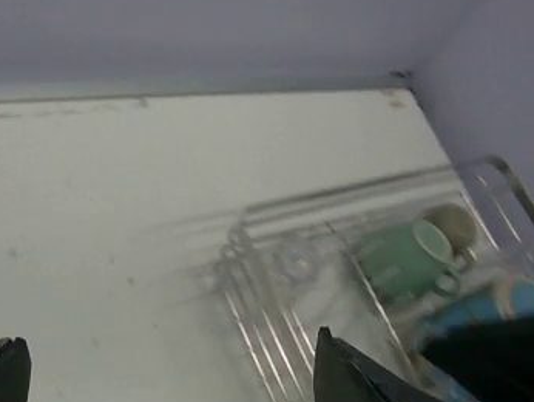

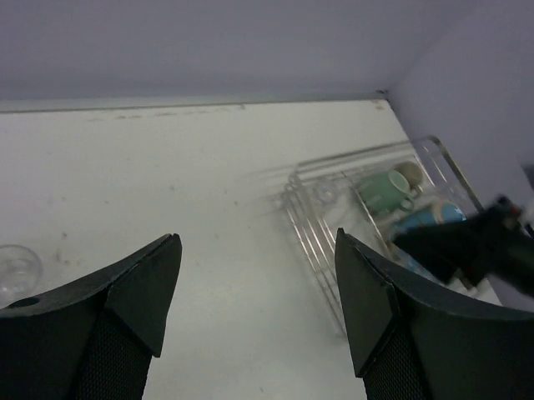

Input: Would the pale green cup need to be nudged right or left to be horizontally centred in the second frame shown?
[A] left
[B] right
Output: [A]
